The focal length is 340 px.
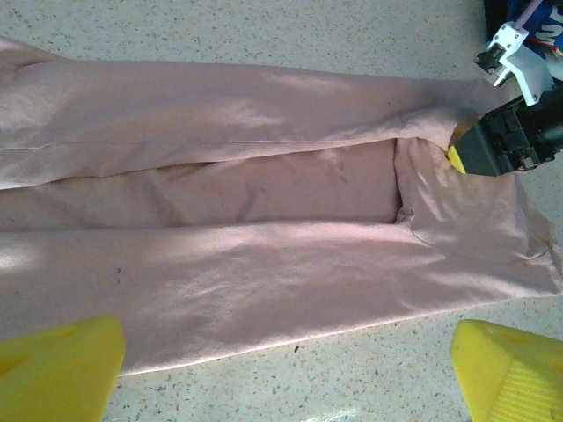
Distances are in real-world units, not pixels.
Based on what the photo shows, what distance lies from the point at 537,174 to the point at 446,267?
0.810ft

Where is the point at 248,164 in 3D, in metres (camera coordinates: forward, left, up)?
(0.309, 0.030, 0.041)

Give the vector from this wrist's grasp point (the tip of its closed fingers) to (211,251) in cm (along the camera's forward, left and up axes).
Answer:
(18.4, 5.8, 0.1)

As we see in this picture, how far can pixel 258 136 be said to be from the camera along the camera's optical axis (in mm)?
314

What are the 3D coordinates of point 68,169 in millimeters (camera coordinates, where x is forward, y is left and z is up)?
(251, 158, 31)

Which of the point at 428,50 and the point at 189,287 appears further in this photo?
the point at 428,50

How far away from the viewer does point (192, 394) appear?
0.812 ft

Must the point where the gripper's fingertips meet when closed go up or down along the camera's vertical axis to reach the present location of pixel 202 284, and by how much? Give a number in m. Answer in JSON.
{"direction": "down", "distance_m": 0.024}

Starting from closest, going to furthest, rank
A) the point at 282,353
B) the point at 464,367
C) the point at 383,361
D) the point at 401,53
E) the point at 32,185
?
1. the point at 464,367
2. the point at 32,185
3. the point at 282,353
4. the point at 383,361
5. the point at 401,53

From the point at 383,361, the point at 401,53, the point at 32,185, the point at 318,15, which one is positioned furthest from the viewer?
the point at 401,53

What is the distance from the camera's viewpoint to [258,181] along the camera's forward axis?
30.9 centimetres

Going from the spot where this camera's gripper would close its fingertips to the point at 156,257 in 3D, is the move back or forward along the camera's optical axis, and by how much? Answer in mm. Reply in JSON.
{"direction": "forward", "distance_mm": 167}

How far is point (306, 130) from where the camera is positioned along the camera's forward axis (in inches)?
13.11

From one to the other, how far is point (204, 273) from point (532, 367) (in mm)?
234

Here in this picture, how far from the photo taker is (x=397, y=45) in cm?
42.9

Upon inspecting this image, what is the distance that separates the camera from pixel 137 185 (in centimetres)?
26.8

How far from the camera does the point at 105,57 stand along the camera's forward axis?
28.4cm

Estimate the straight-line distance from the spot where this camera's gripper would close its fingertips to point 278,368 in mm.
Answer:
206

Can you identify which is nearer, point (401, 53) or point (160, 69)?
point (160, 69)

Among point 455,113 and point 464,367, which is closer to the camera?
point 464,367

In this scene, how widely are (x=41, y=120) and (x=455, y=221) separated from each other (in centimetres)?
40.9

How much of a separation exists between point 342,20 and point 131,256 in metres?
0.350

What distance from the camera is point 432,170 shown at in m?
0.395

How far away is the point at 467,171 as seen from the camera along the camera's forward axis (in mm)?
366

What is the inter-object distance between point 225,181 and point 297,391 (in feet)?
0.605

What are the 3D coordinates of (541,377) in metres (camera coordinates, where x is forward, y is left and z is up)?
(0.063, -0.048, -0.031)

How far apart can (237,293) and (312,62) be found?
0.834 ft
